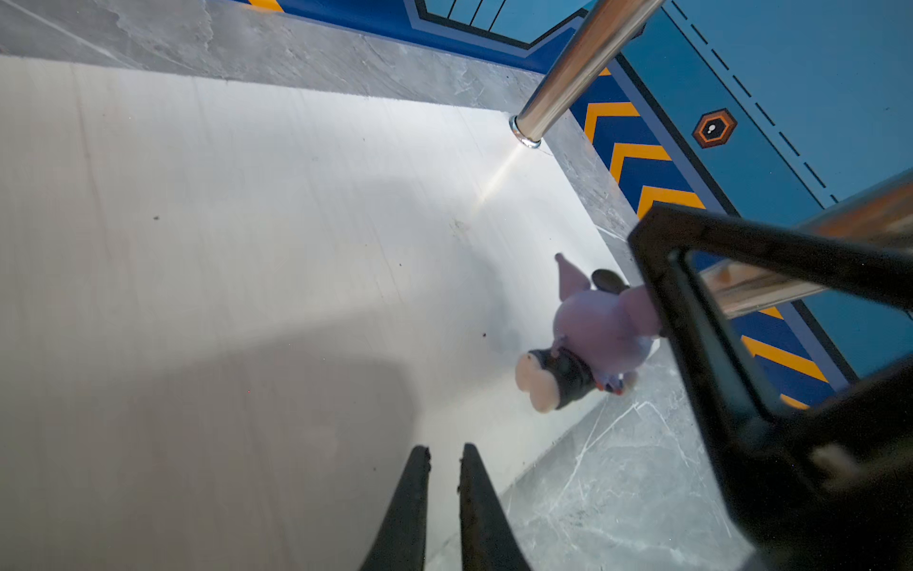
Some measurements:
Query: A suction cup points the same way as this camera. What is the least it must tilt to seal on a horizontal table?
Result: 40°
